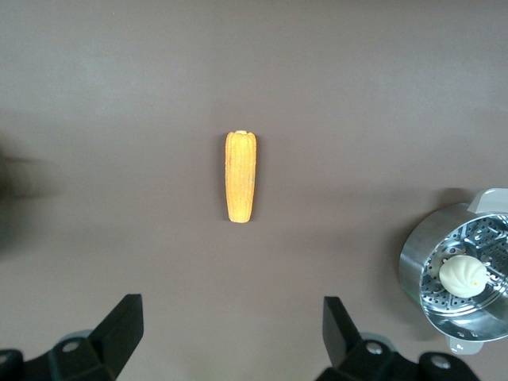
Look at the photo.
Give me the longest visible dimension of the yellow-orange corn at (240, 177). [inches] Estimated 6.1in.
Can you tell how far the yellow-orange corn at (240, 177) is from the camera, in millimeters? Looks like 503mm.
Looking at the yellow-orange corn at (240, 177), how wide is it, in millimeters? About 51mm.
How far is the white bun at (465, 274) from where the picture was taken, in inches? 21.7in, roughly.
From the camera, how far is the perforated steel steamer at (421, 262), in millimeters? 516mm from the camera.
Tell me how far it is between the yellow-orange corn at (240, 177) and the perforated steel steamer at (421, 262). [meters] Approximately 0.337m.
